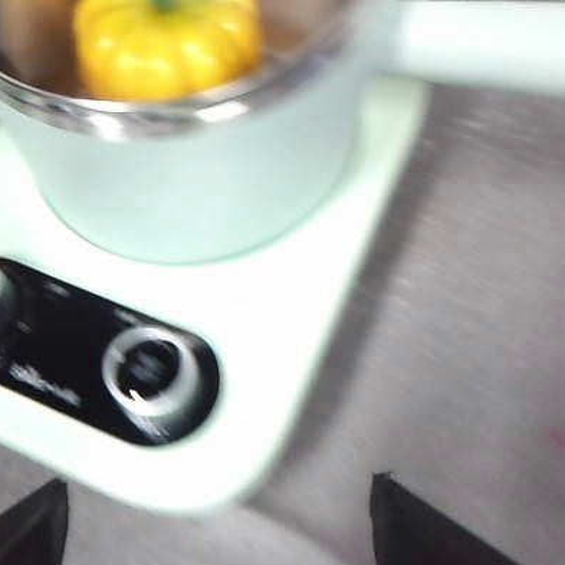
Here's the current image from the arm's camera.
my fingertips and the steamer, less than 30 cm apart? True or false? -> true
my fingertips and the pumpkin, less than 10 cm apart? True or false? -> false
